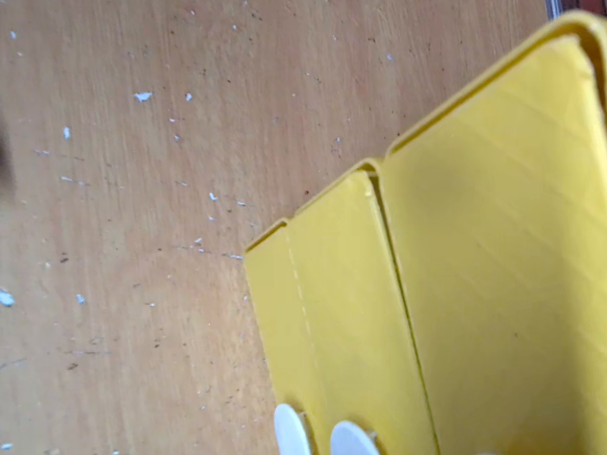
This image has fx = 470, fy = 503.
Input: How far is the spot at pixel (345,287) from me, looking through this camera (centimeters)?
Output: Around 15.3 centimetres.
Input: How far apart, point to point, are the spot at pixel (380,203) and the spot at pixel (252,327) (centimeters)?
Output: Around 16.0 centimetres.
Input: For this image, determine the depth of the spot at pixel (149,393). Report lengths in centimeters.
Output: Around 24.6 centimetres.
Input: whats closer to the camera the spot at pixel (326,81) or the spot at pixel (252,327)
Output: The spot at pixel (252,327).
